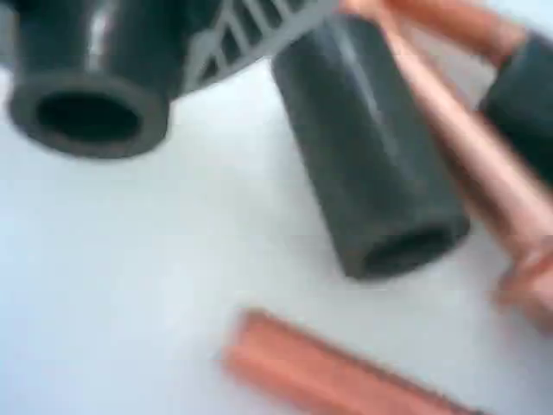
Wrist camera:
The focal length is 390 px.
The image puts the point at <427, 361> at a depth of 18.8 centimetres.
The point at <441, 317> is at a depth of 17.7 centimetres.
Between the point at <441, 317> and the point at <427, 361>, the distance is 2.7 centimetres.
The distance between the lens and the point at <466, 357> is 18.6 centimetres.
